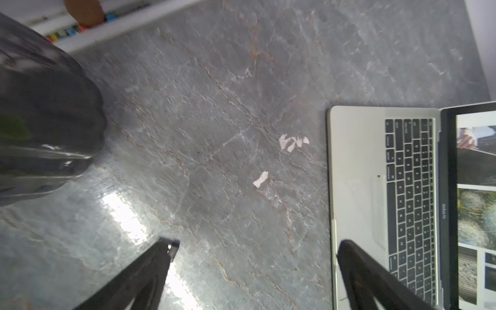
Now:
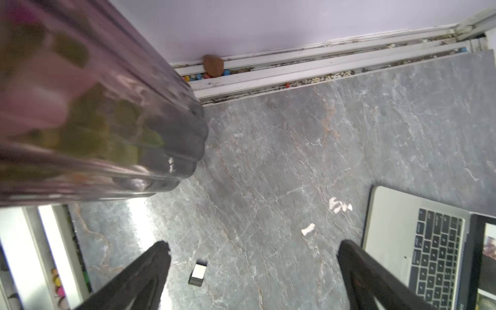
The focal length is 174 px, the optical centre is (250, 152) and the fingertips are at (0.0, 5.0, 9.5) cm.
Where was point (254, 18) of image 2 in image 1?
out of view
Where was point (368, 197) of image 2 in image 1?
[325, 124]
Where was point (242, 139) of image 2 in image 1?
[140, 93]
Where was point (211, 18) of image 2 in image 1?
out of view
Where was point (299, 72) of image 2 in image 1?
out of view
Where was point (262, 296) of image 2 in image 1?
[224, 267]
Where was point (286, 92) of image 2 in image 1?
[184, 15]
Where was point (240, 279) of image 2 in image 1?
[191, 258]
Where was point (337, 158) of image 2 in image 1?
[277, 87]
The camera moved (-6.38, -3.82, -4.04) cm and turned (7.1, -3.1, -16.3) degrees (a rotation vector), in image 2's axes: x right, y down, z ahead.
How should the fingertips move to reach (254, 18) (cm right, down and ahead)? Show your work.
In image 1: out of view, so can't triangulate
Estimated depth ≈ 18.7 cm
Right of the camera ≈ 0.4 cm
Down from the camera ≈ -13.5 cm
Offset = (right, down, depth) - fingertips = (0.4, -13.5, 18.7) - (0.0, 5.0, 9.5) = (0.4, -18.5, 9.2) cm
If I closed now, would that point be between the fingertips? no
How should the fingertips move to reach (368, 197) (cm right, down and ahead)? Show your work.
In image 1: (325, 124)
Lens distortion: small
With the camera's turn undone = (325, 124) rotated by (-7.1, 3.1, 16.3) degrees = (338, 169)
Shift in x = 338 - 368 = -30 px
Pixels from centre = 338 - 250 = 88 px
Depth = (focal length × move right - pixels from centre × move ahead) / shift = (174 × (-6.38) - 88 × (-4.04)) / (-30) = (-1110.12 - (-355.52)) / (-30) = -754.6 / (-30) = 25.2 cm
Right of the camera ≈ 17.1 cm
Down from the camera ≈ 6.1 cm
Offset = (right, down, depth) - fingertips = (17.1, 6.1, 25.2) - (0.0, 5.0, 9.5) = (17.1, 1.1, 15.7) cm
If I closed now, would that point be between the fingertips? no
